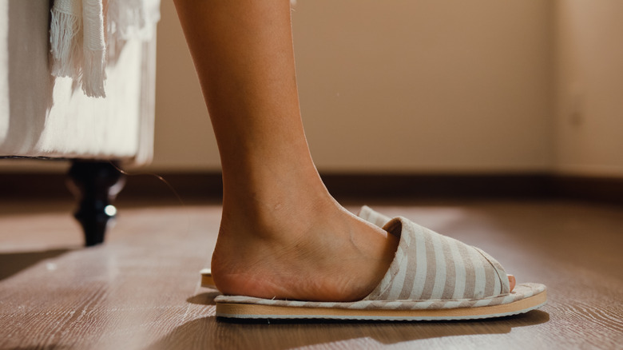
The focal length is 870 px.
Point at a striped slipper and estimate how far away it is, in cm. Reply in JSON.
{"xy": [411, 286], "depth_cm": 72.1}
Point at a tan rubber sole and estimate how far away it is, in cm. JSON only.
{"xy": [377, 312], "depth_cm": 72.4}
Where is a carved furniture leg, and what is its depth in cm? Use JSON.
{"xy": [95, 196], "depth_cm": 119.0}
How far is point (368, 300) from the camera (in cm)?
72.1
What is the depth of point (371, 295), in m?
0.72
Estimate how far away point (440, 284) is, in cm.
72.5
